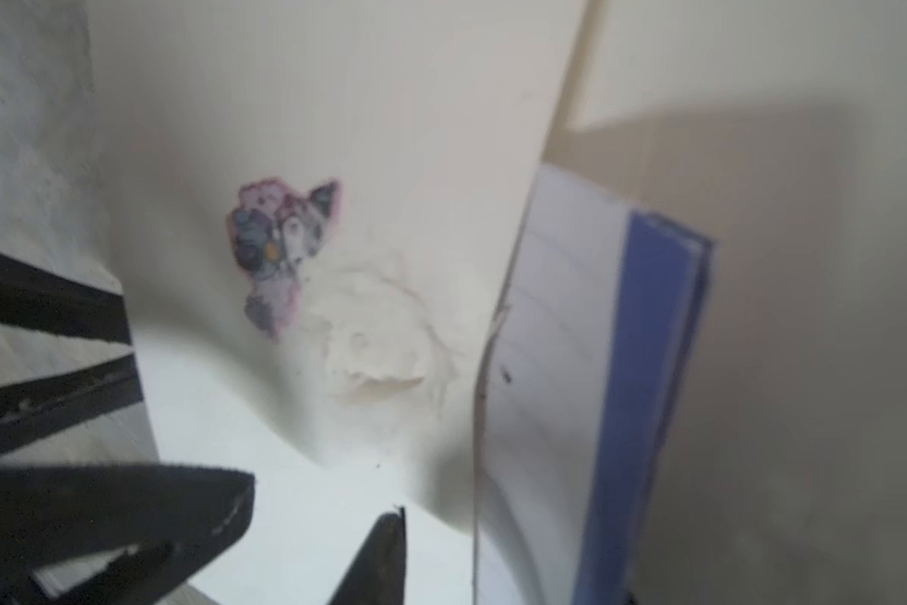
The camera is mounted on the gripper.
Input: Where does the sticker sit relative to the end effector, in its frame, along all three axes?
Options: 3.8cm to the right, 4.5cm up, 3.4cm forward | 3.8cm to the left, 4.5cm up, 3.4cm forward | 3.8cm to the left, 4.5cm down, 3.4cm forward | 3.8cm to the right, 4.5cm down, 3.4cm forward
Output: 3.8cm to the left, 4.5cm up, 3.4cm forward
